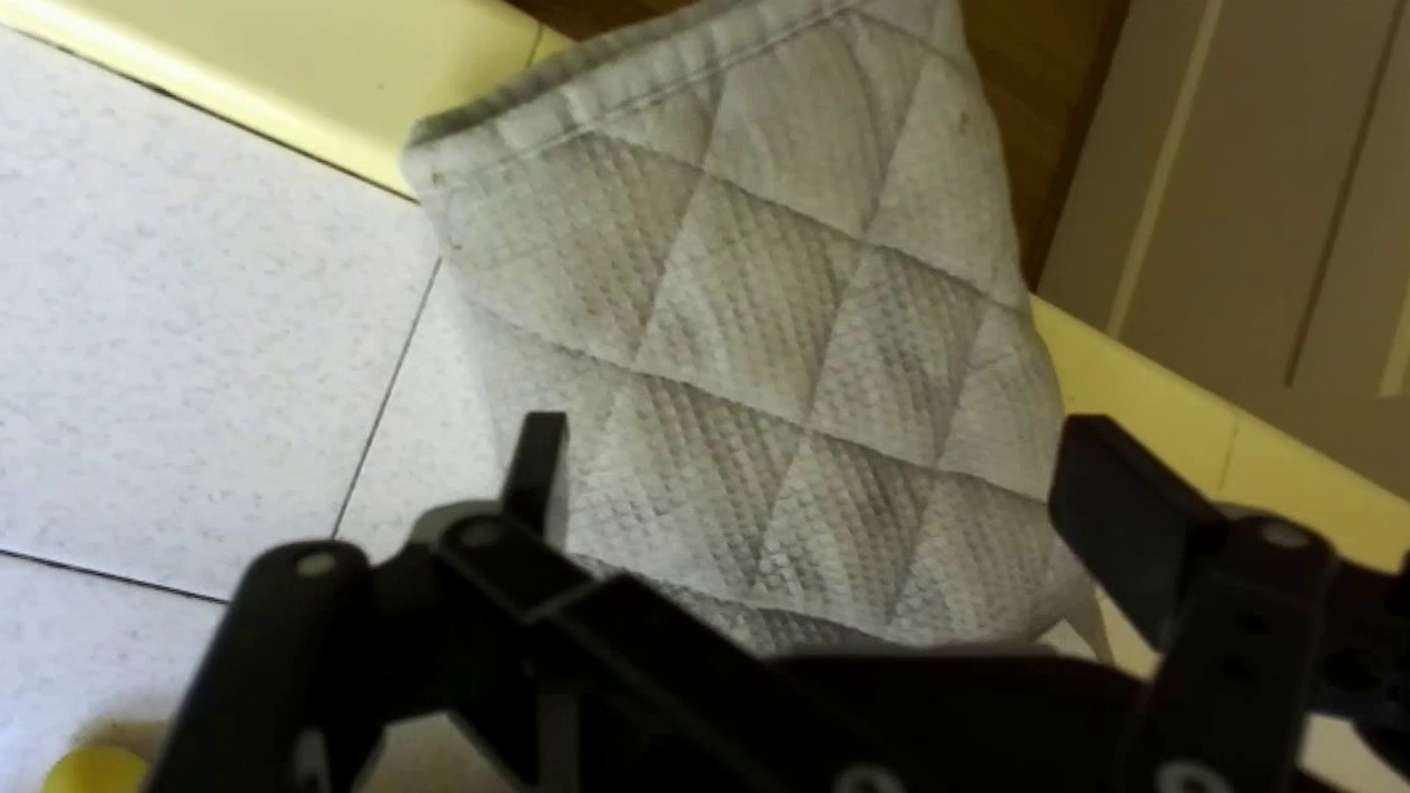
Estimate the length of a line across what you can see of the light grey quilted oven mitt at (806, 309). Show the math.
Actual size ≈ 14.7 cm
Edge pixels: (480, 387), (1018, 259)
Size in the image = sqrt((1018 - 480)^2 + (387 - 259)^2) = 553 px
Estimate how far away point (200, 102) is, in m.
0.206
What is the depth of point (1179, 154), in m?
1.165
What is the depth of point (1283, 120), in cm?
107.2
